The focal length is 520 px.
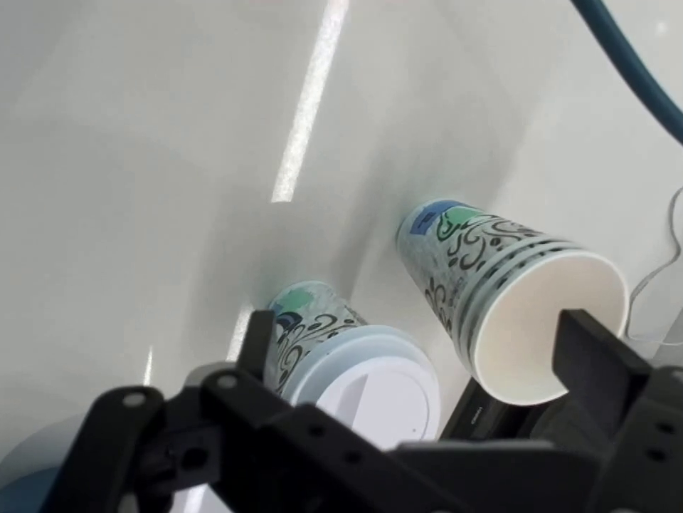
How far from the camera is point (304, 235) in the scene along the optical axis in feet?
1.150

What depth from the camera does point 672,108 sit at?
0.214 meters

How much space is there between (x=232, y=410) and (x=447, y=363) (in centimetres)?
35.8

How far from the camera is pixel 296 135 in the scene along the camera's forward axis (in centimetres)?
32.1

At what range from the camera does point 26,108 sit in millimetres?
272

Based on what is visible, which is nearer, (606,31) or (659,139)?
(606,31)

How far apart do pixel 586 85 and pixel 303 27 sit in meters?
0.203

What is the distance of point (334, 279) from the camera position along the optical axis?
0.372 meters

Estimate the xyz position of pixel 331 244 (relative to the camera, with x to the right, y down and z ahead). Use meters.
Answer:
(-0.007, -0.008, 0.360)

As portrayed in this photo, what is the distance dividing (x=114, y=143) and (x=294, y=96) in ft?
0.353

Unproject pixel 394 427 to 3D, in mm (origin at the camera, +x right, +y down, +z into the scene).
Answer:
(27, 89, 272)

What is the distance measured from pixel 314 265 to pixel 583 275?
17.1 cm

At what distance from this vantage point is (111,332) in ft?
1.109

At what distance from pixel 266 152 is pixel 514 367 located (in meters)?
0.188

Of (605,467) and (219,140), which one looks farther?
(219,140)

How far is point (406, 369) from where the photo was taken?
263mm

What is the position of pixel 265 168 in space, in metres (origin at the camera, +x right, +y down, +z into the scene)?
(-0.048, -0.055, 0.324)

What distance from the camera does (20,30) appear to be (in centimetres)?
25.8

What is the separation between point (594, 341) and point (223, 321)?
0.872ft

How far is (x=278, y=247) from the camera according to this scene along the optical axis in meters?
0.349

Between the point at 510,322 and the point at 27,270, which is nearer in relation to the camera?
the point at 510,322

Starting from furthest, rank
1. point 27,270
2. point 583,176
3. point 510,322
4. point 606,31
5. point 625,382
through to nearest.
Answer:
point 583,176, point 27,270, point 510,322, point 606,31, point 625,382

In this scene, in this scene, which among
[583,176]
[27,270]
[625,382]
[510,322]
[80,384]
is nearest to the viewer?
[625,382]
